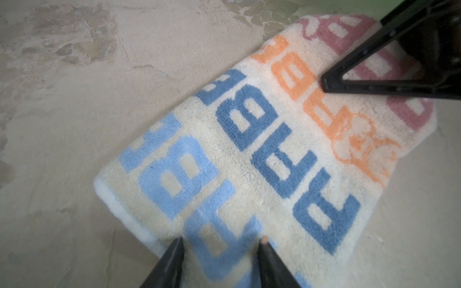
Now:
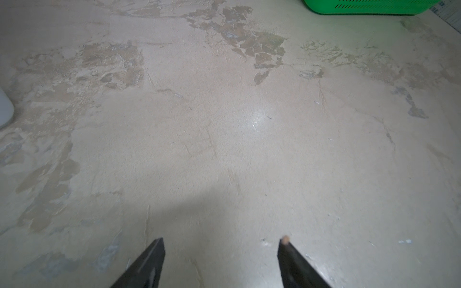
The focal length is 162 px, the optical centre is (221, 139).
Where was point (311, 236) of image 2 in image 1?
[347, 269]
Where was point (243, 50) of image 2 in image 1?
[248, 17]
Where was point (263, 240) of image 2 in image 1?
hidden
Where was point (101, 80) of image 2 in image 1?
[57, 52]
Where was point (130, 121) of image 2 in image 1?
[94, 108]
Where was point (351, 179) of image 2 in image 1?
[395, 186]
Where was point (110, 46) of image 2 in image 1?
[73, 9]
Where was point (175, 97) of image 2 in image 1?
[157, 76]
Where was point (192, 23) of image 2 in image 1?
out of view
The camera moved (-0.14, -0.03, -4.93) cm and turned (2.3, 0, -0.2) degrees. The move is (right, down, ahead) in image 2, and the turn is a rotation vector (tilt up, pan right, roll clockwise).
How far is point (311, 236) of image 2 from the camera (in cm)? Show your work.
Same point in image 1: (347, 269)
Lens distortion: small, but non-square pixels can throw off triangulation
Depth by eye ≈ 15.6 cm
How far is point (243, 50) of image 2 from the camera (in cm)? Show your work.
Same point in image 1: (248, 17)
Lens distortion: small, but non-square pixels can throw off triangulation
Depth by eye ≈ 25.0 cm
